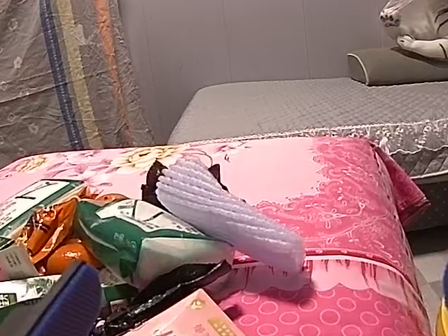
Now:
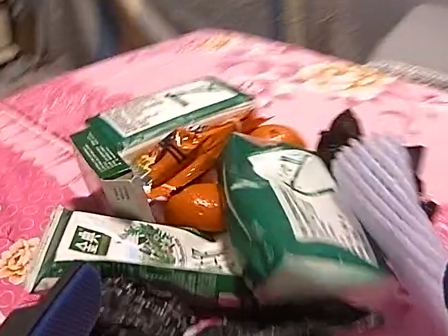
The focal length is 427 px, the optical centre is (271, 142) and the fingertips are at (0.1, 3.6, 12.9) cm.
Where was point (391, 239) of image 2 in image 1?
[212, 217]
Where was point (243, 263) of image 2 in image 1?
[118, 269]
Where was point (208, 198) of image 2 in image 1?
[75, 251]
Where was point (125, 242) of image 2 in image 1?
[27, 294]
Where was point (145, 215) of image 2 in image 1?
[34, 273]
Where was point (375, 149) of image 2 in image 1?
[181, 169]
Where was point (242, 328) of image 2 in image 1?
[135, 306]
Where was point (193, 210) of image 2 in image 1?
[67, 261]
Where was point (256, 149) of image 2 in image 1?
[98, 207]
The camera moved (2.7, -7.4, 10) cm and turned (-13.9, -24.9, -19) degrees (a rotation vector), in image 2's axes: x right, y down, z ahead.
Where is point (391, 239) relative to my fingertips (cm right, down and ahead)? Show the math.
In image 1: (212, 217)
Lens distortion: small
Without the rotation = (212, 217) rotated by (13.9, 24.9, 19) degrees = (394, 121)
Shift in y = 121 − 239 = -118 px
Pixels from centre = 121 − 142 = -21 px
Depth = (focal length × move down − pixels from centre × move ahead) / shift = (427 × (-7.4) − (-21) × 10) / (-118) = (-3159.8 − (-210)) / (-118) = -2949.8 / (-118) = 25.0 cm
Right of the camera ≈ 7.3 cm
Down from the camera ≈ 5.9 cm
From the fingertips = (right, down, depth) − fingertips = (7.3, 5.9, 25.0) − (0.1, 3.6, 12.9) = (7.2, 2.3, 12.1) cm
Between the fingers? no
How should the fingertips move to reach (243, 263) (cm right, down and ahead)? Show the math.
In image 1: (118, 269)
Lens distortion: significant, but it mostly cancels in the depth
Without the rotation = (118, 269) rotated by (13.9, 24.9, 19) degrees = (296, 136)
Shift in y = 136 − 263 = -127 px
Pixels from centre = 136 − 142 = -6 px
Depth = (focal length × move down − pixels from centre × move ahead) / shift = (427 × (-7.4) − (-6) × 10) / (-127) = (-3159.8 − (-60)) / (-127) = -3099.8 / (-127) = 24.4 cm
Right of the camera ≈ -1.6 cm
Down from the camera ≈ 7.1 cm
From the fingertips = (right, down, depth) − fingertips = (-1.6, 7.1, 24.4) − (0.1, 3.6, 12.9) = (-1.7, 3.5, 11.5) cm
Between the fingers? no
